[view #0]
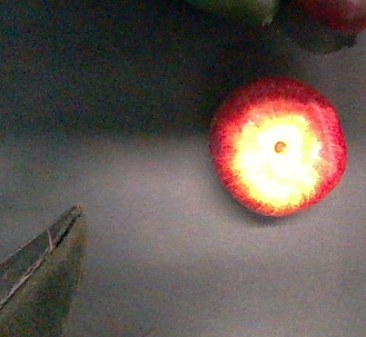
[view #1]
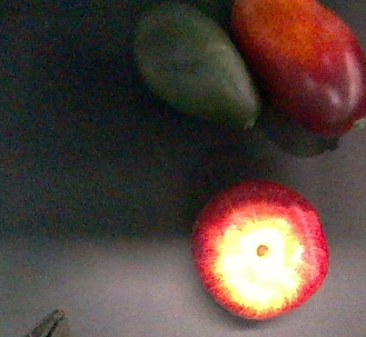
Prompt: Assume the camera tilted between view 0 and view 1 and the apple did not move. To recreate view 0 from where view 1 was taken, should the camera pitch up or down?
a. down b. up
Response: a. down

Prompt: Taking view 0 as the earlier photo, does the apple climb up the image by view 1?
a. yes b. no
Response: b. no

